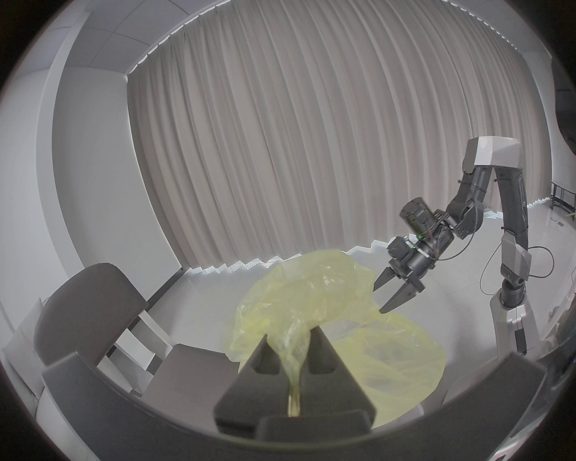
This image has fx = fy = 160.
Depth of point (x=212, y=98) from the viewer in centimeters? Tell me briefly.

101.3 cm from the camera.

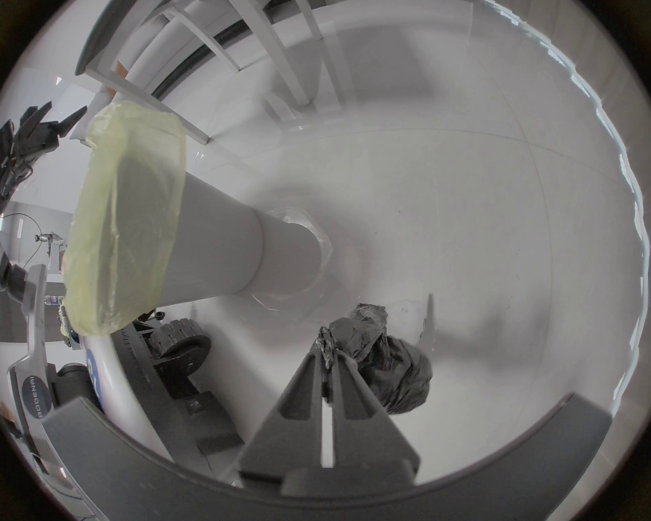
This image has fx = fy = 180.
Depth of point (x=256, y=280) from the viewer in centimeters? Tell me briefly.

30.7 cm from the camera.

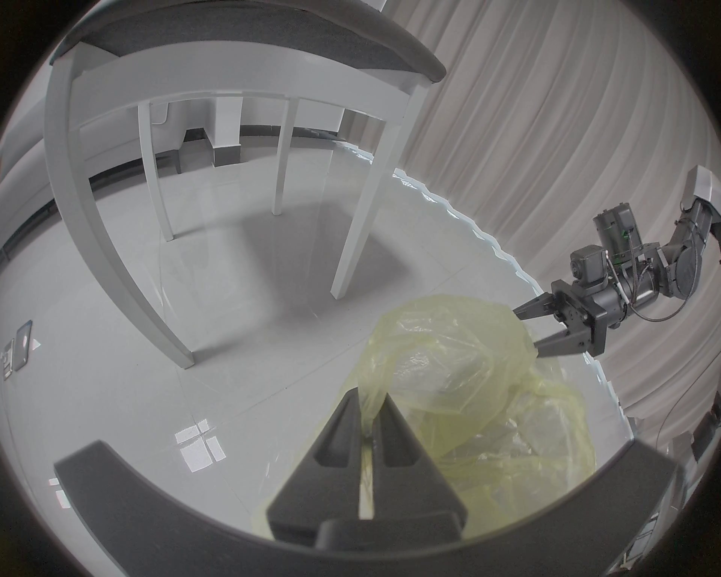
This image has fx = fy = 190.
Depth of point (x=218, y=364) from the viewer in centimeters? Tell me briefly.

27.5 cm from the camera.

